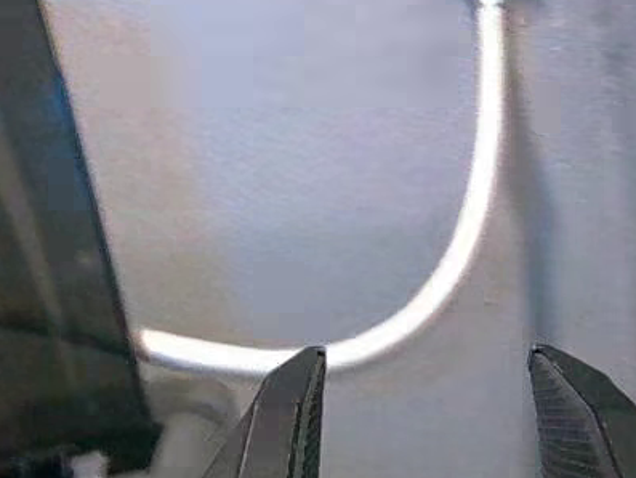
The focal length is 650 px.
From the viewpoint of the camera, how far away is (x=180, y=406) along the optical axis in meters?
0.344

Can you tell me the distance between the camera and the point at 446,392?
1.632 feet

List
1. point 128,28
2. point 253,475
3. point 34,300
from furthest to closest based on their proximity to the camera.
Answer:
point 128,28, point 34,300, point 253,475

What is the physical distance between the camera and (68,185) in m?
0.323

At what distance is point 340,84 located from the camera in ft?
1.560

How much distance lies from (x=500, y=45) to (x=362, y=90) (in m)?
0.101

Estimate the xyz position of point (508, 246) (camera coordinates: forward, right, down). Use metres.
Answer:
(0.485, 0.146, 0.005)

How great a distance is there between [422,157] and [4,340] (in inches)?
11.81

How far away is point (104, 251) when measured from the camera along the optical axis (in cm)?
32.7

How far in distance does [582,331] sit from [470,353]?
90 mm

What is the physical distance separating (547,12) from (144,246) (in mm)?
337

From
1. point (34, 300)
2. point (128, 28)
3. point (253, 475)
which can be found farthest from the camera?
point (128, 28)

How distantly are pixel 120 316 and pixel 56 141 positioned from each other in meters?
0.090

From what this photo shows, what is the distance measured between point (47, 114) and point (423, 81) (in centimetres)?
26.4

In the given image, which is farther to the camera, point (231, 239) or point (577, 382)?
point (231, 239)

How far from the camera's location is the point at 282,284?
1.614 ft

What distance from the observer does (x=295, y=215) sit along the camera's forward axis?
1.594 ft

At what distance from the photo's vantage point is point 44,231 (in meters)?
0.326

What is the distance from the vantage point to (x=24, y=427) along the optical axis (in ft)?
1.110

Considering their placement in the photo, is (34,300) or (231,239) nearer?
(34,300)

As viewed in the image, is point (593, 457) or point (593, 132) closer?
point (593, 457)

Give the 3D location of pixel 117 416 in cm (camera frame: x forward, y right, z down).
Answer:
(33.6, -10.3, 9.2)

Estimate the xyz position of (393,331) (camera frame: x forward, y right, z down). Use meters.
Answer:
(0.351, 0.042, 0.050)
